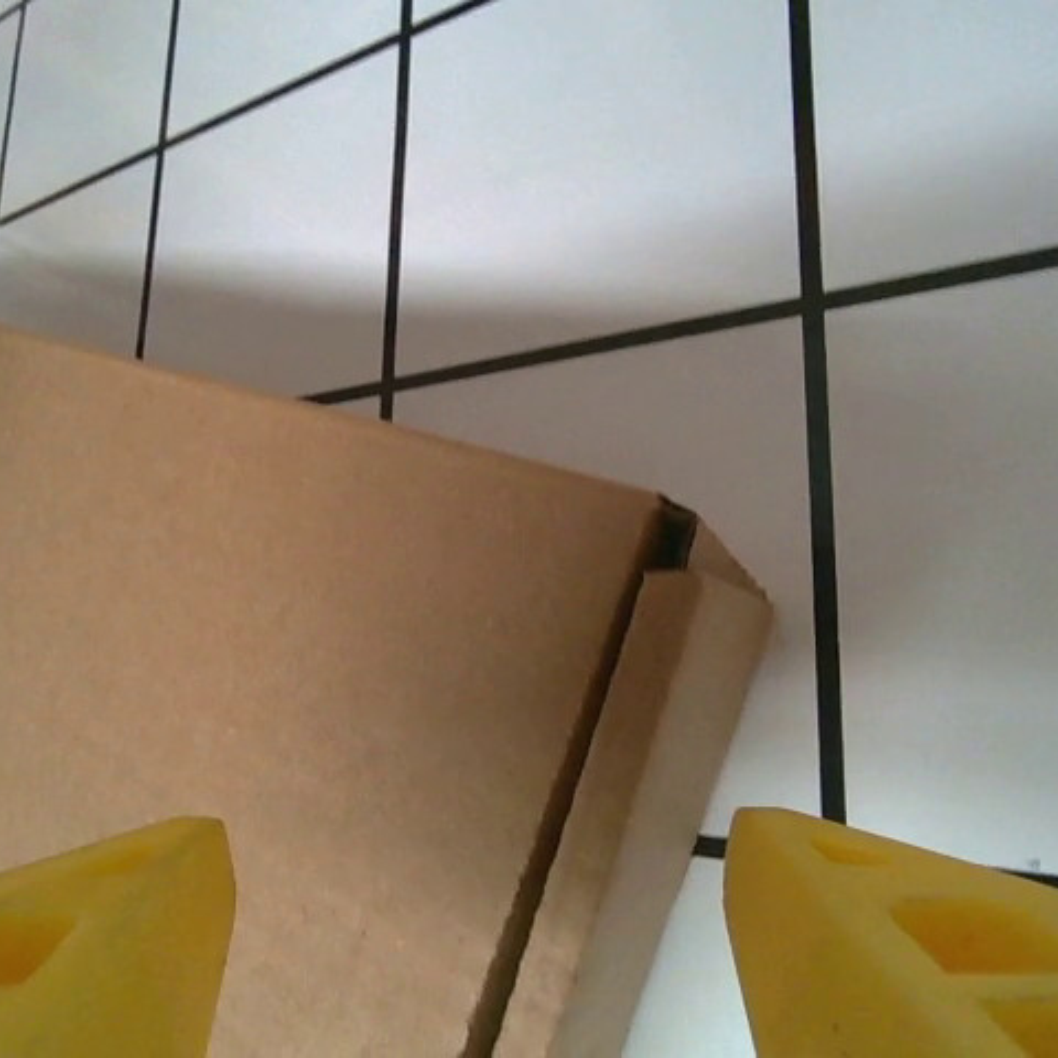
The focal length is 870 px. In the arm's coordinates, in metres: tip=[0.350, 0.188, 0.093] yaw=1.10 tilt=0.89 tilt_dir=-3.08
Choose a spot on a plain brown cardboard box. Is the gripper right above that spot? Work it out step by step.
Plain brown cardboard box: at (89, 596)
Spot straight below the gripper: (594, 840)
Gap right in the picture ≈ -0.108 m
Gap up in the picture ≈ 0.046 m
Picture right, in the arm's axes = (cos(yaw), sin(yaw)) = (cos(1.10), sin(1.10)) = (0.454, 0.891)
Picture up, in the arm's axes = (-sin(yaw), cos(yaw)) = (-0.891, 0.454)
Move = gap right × picture right + gap up × picture up = -0.108 × (0.454, 0.891) + 0.046 × (-0.891, 0.454) = (-0.090, -0.075) m
Target = tip + move = (0.350, 0.188) + (-0.090, -0.075) = (0.260, 0.113) m
Length of the move = √((-0.090)² + (-0.075)²) = 0.117 m
Lined up (within 0.02 m)? 0.117 ≥ 0.02, so no
